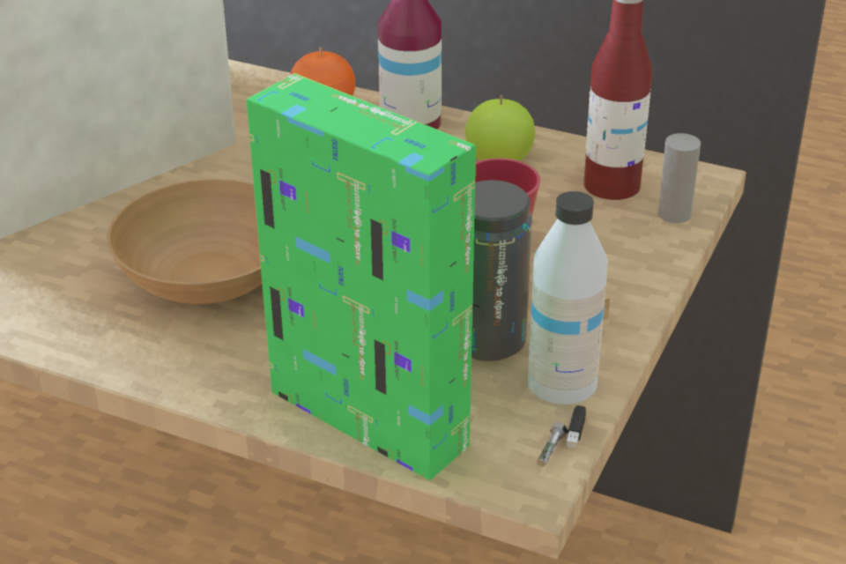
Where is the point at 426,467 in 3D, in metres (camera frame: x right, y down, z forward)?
(0.003, 0.148, 1.130)

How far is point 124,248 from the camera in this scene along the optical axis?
134.8 cm

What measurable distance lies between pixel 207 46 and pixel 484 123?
11.86 inches

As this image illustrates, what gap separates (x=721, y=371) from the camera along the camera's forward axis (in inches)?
80.97

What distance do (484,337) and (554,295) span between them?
0.358 ft

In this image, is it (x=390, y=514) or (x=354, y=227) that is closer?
(x=354, y=227)

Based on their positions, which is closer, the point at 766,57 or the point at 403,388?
the point at 403,388

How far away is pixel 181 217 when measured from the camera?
1404 millimetres

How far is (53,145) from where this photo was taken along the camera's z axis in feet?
4.64

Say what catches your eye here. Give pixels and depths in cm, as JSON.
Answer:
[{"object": "bottle", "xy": [567, 305], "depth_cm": 115.1}, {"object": "bolt", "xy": [555, 435], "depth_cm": 116.5}]

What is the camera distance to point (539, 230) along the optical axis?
1429 millimetres

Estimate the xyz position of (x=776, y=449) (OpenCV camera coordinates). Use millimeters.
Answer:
(594, 282, 2377)

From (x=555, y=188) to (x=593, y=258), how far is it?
14.35 inches

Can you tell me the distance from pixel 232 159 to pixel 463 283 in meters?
0.56

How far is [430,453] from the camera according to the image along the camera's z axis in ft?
3.67

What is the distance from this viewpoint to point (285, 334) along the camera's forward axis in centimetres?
117.0

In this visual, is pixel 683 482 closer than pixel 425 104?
No

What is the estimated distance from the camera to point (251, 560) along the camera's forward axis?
7.153ft
